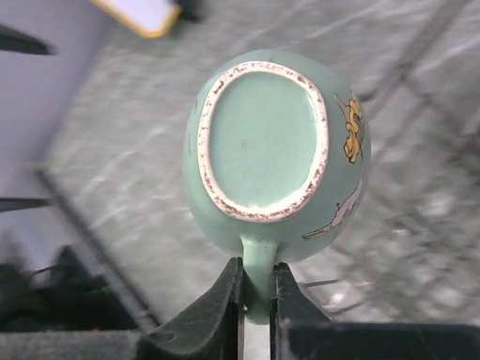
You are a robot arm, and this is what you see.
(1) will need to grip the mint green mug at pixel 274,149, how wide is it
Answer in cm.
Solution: Maybe 6.7 cm.
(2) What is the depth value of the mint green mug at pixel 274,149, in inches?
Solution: That's 4.6 in.
